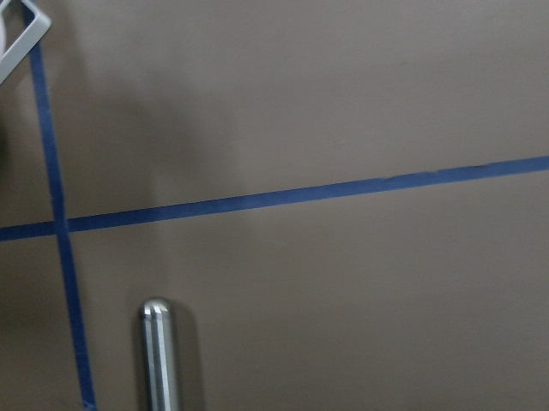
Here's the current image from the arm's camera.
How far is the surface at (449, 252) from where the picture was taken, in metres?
Around 0.27 m
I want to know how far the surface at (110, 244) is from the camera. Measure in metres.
Around 0.28 m
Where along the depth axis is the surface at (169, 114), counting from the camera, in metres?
Around 0.28 m
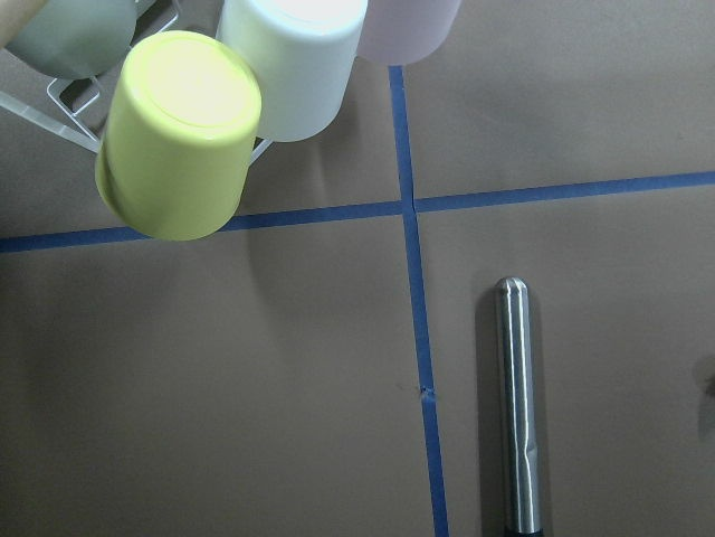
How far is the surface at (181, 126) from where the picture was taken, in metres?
Around 0.21 m
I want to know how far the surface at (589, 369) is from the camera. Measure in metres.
Around 0.37 m
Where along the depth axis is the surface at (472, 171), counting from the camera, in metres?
Around 0.37 m
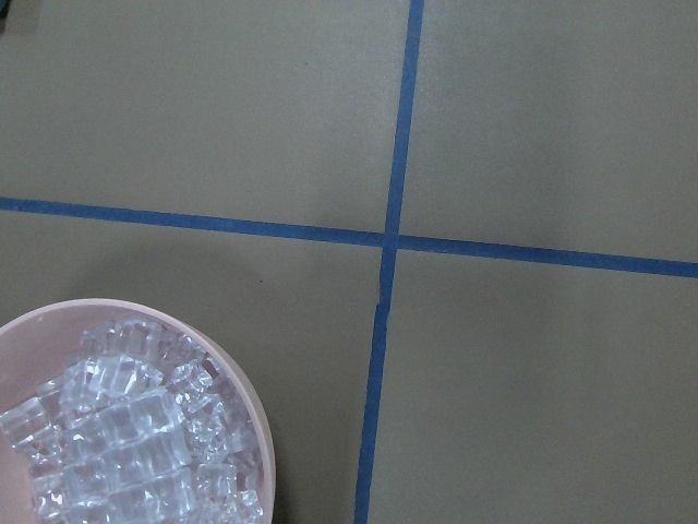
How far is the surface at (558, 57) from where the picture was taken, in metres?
Around 0.36 m
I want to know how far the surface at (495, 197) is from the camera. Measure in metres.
Around 0.35 m
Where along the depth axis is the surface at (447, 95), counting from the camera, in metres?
Around 0.36 m
